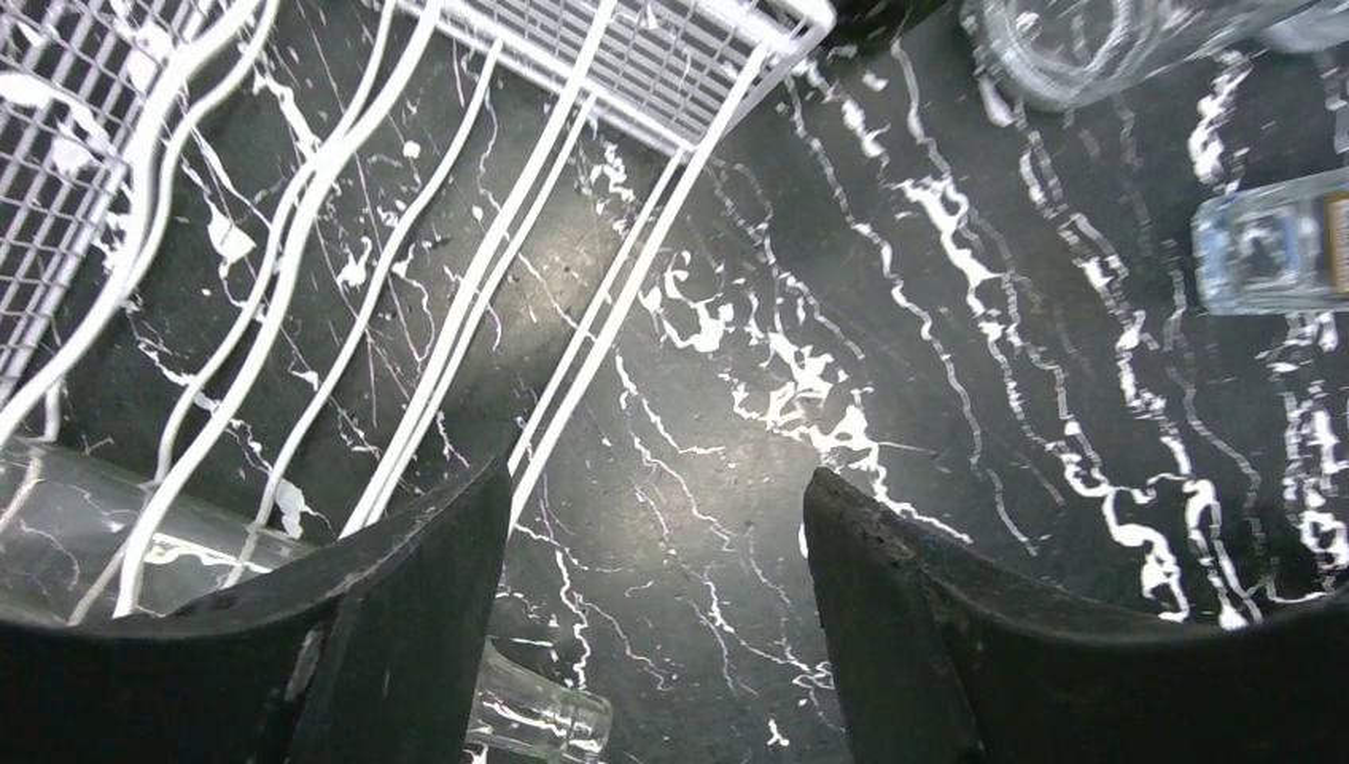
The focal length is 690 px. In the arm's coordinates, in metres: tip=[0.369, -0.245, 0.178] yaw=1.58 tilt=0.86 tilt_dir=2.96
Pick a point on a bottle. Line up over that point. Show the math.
Bottle: pixel (1271, 231)
Where the gripper would land: (580, 415)
Gap right in the picture ≈ 0.324 m
Gap up in the picture ≈ 0.085 m
Picture right, in the arm's axes = (cos(yaw), sin(yaw)) = (cos(1.58), sin(1.58)) = (-0.009, 1.000)
Picture up, in the arm's axes = (-sin(yaw), cos(yaw)) = (-1.000, -0.009)
Move = gap right · picture right + gap up · picture up = 0.324 · (-0.009, 1.000) + 0.085 · (-1.000, -0.009) = (-0.088, 0.323) m
Target = tip + move = (0.369, -0.245) + (-0.088, 0.323) = (0.281, 0.078) m
Distance to move = √((-0.088)² + 0.323²) = 0.335 m
Lined up to begin with (within 0.02 m)? 0.335 ≥ 0.02, so no
